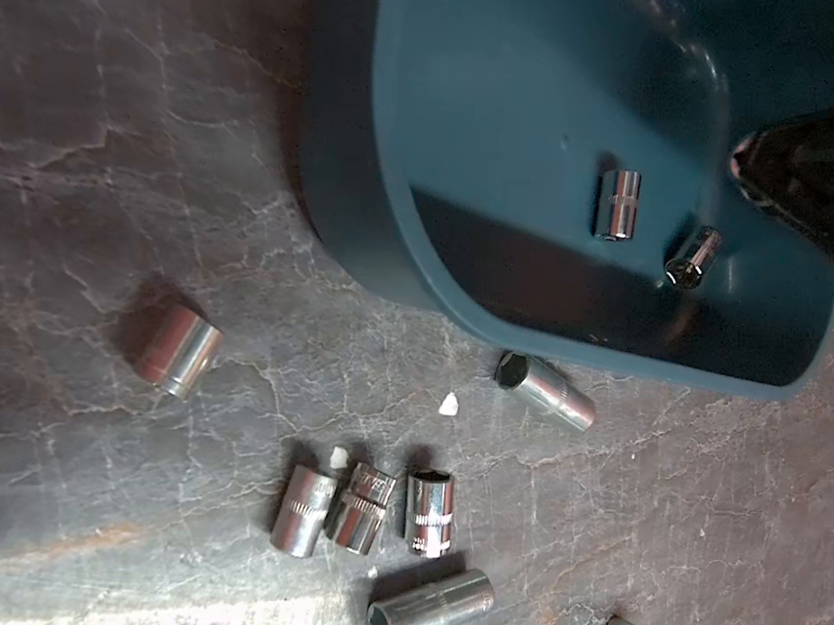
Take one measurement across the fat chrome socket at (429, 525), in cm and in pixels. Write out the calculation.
True size ≈ 2.9 cm
Opposite edges: (429, 470), (429, 557)
Size in pixels = 557 - 470 = 87 px
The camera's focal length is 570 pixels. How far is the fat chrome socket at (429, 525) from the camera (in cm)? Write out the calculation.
Depth = focal length × true size / size in pixels = 570 × 2.9 / 87 = 19.0 cm
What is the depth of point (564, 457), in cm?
25.8
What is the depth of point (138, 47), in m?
0.141
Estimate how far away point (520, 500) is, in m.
0.245
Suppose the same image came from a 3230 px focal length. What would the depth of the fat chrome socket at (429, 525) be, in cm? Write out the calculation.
Depth = focal length × true size / size in pixels = 3230 × 2.9 / 87 = 107.7 cm
